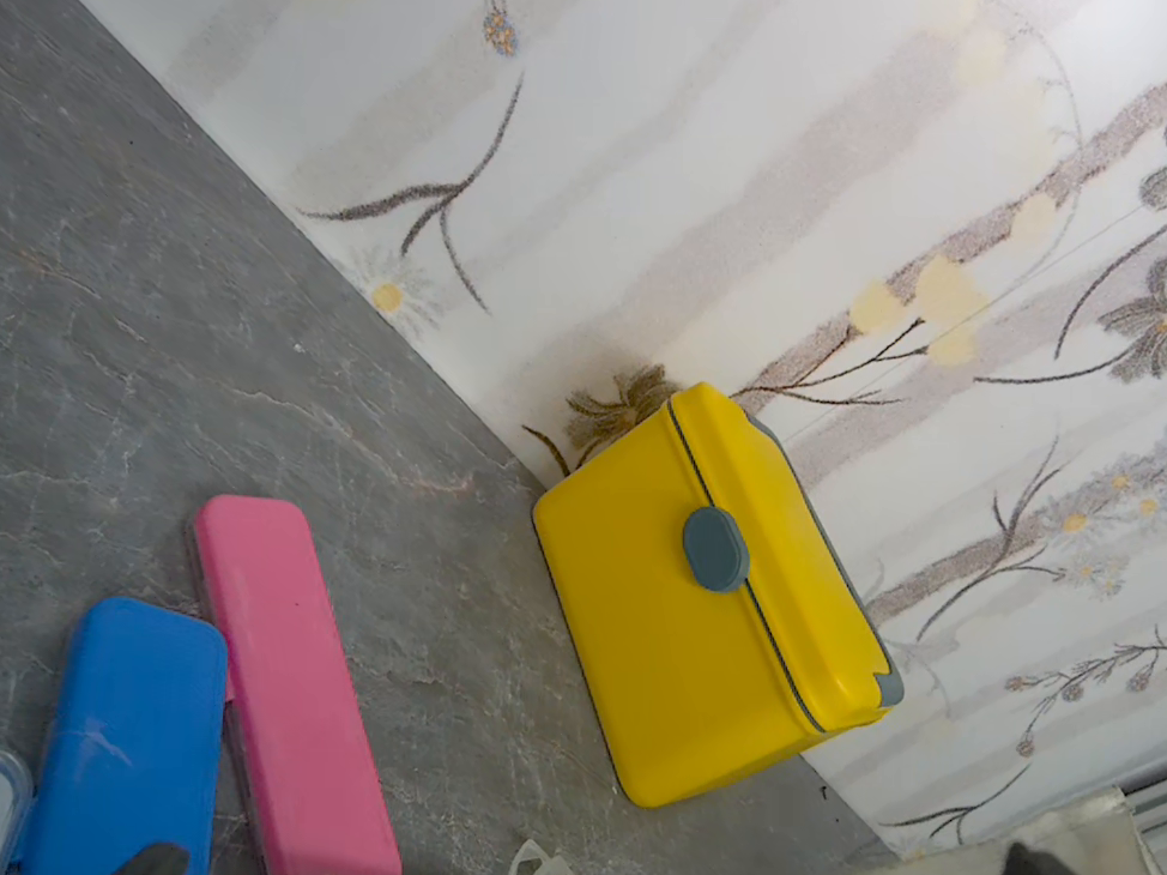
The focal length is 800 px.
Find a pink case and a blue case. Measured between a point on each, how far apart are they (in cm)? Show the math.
Pink case: pixel (324, 825), depth ≈ 28.4 cm
Blue case: pixel (132, 759), depth ≈ 24.2 cm
Gap in the image plane ≈ 5.8 cm
Depth gap = 28.4 - 24.2 = 4.2 cm
Straight-line distance = √(gap in the image plane² + depth gap²) = √(5.8² + 4.2²) = 7.2 cm
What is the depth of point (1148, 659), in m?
0.764
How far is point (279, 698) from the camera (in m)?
0.296
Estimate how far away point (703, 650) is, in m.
0.462
